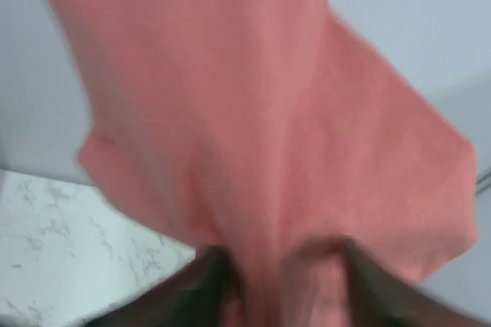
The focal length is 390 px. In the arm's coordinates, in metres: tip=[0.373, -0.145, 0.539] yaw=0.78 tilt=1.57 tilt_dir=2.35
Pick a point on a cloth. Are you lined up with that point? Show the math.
Cloth: at (254, 133)
Going straight down, the gripper lands at: (283, 248)
Gap right in the picture ≈ -0.029 m
Gap up in the picture ≈ 0.019 m
Picture right, in the arm's axes = (cos(yaw), sin(yaw)) = (cos(0.78), sin(0.78)) = (0.711, 0.703)
Picture up, in the arm's axes = (-sin(yaw), cos(yaw)) = (-0.703, 0.711)
Move = gap right · picture right + gap up · picture up = -0.029 · (0.711, 0.703) + 0.019 · (-0.703, 0.711) = (-0.034, -0.007) m
New position = tip + move = (0.373, -0.145) + (-0.034, -0.007) = (0.339, -0.152) m
Length of the move = √((-0.034)² + (-0.007)²) = 0.035 m
Lined up (within 0.02 m)? 0.035 ≥ 0.02, so no
